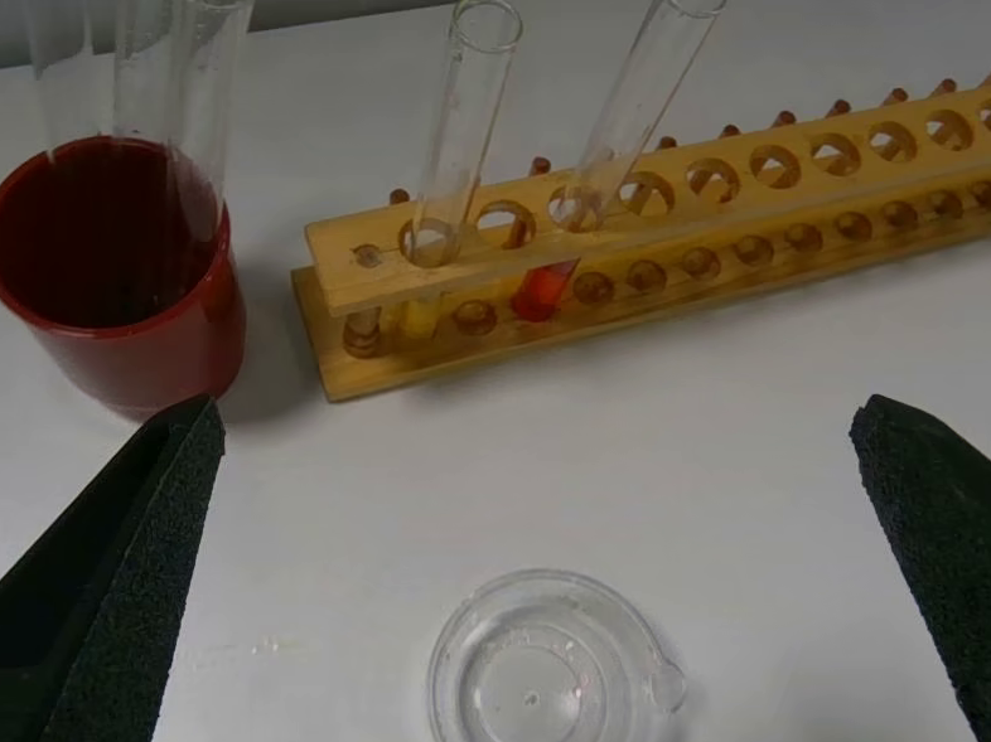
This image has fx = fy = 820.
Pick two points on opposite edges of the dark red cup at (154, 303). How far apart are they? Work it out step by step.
True size ≈ 10.9 cm
Opposite edges: (27, 160), (228, 386)
Apparent size = √((228 - 27)² + (386 - 160)²) = 302 px
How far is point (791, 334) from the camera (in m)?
0.409
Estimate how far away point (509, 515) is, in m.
0.355
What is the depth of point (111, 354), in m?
0.278
